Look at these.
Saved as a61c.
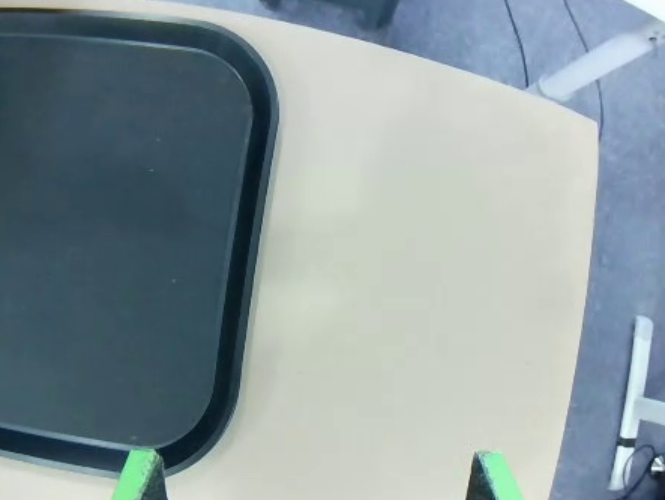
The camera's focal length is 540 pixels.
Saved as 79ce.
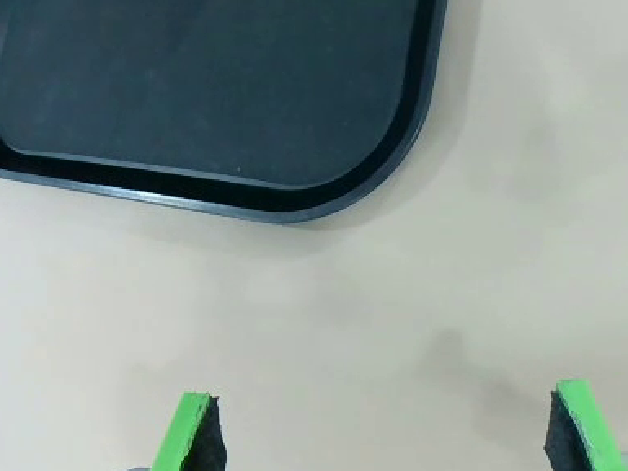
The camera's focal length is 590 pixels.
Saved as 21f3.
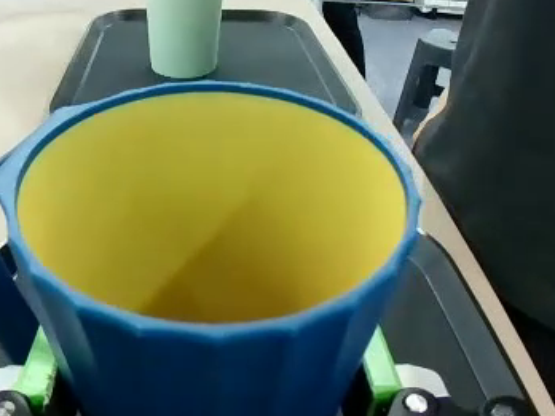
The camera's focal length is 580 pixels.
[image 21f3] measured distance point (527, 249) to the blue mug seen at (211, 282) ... 26.3 cm
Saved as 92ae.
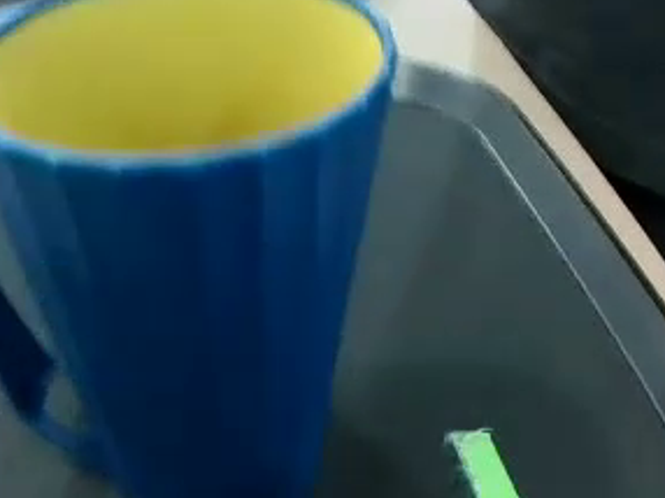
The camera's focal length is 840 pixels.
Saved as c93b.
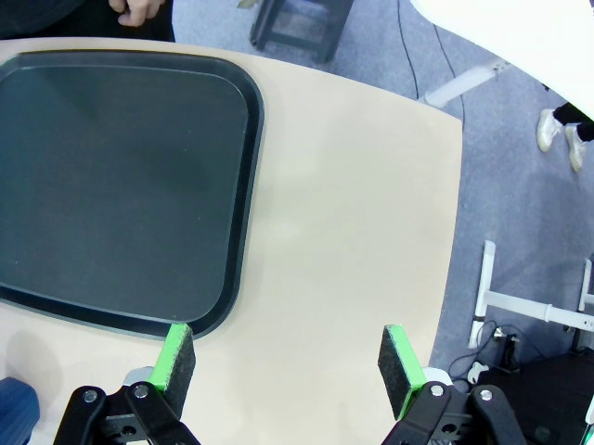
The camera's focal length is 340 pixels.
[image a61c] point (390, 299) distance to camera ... 33.0 cm
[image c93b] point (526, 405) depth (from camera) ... 96.6 cm
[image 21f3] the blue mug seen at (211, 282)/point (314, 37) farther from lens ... Point (314, 37)
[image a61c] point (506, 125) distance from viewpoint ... 35.9 cm
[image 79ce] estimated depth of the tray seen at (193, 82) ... 25.7 cm
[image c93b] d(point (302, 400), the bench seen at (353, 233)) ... 18.3 cm
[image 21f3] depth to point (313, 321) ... 7.5 cm
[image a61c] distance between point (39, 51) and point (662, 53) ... 181.1 cm
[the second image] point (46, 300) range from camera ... 28.2 cm
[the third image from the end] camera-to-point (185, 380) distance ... 7.8 cm
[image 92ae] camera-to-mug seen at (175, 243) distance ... 13.0 cm
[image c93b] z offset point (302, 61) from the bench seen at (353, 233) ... 85.2 cm
